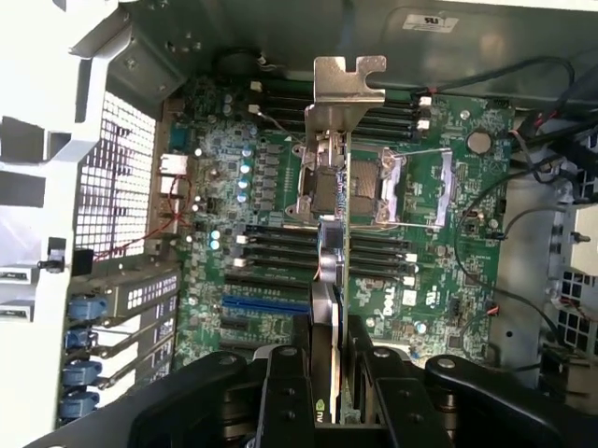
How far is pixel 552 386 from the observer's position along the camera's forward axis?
0.893 ft

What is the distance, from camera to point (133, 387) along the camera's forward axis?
0.272m

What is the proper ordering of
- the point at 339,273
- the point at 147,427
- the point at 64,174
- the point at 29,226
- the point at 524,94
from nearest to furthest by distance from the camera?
the point at 147,427 < the point at 339,273 < the point at 64,174 < the point at 524,94 < the point at 29,226

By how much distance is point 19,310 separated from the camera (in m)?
0.344

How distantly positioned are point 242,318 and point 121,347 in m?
0.114

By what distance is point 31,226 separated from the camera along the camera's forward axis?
1.197ft

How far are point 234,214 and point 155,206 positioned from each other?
6.9 centimetres

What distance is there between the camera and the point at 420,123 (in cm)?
31.0

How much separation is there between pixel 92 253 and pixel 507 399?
0.716 feet

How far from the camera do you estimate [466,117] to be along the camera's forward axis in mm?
323

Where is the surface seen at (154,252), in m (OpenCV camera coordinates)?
(-0.124, 0.021, 0.317)

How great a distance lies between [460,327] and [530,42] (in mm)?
228

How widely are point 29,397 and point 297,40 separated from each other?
27.7 cm

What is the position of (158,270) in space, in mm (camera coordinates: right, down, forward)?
(-115, 35, 303)

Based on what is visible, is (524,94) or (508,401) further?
(524,94)

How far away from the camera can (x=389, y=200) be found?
1.054 ft

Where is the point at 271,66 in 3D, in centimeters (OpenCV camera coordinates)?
(-2.3, -13.8, 31.3)

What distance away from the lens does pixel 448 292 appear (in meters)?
0.327

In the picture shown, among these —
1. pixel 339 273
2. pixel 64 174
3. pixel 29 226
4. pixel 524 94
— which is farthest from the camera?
pixel 29 226

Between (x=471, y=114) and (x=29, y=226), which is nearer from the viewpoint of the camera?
(x=471, y=114)

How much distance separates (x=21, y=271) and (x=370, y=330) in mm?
329

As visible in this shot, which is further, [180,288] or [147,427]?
[180,288]

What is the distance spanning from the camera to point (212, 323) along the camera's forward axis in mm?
343
